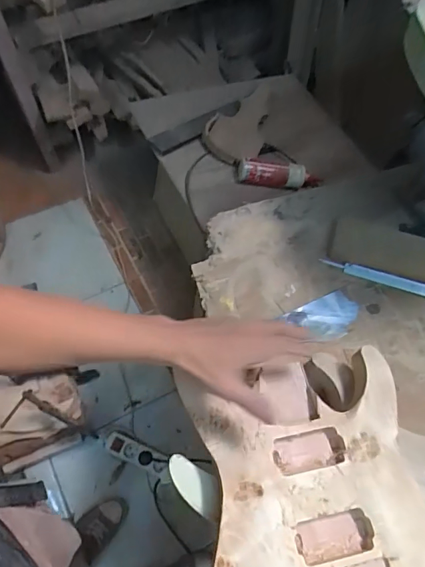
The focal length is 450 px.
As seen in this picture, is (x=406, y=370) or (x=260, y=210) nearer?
(x=406, y=370)

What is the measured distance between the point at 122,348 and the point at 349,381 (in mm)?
326

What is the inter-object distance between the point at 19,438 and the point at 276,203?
33.77 inches

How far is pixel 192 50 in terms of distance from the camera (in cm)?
151.4

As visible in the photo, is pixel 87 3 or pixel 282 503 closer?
pixel 282 503

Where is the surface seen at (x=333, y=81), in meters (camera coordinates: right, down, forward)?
(0.430, -0.717, 1.596)

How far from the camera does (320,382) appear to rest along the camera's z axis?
2.071 feet

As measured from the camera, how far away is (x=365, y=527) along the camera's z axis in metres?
0.49

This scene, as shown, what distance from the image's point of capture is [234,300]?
70.0cm

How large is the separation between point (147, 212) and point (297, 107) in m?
0.61

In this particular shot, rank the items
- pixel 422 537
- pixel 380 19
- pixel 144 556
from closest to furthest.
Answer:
pixel 422 537, pixel 144 556, pixel 380 19

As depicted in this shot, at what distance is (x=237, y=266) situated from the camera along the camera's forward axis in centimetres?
72.4

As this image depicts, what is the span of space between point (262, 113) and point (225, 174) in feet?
0.94

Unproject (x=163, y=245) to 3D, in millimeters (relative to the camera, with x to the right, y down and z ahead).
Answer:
(-172, -132, 1567)

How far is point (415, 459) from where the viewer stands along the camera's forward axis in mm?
559

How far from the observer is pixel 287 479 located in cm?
49.5

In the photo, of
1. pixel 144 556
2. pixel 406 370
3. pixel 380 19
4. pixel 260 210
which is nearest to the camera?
pixel 406 370

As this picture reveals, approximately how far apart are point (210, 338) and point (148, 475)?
857 millimetres

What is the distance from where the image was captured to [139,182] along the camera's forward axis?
1613mm

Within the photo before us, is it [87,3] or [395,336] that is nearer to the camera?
[395,336]

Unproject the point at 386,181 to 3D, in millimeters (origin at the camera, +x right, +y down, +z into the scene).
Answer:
(315, -185, 812)

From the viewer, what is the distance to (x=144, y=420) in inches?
50.20

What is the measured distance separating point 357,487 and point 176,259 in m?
1.13
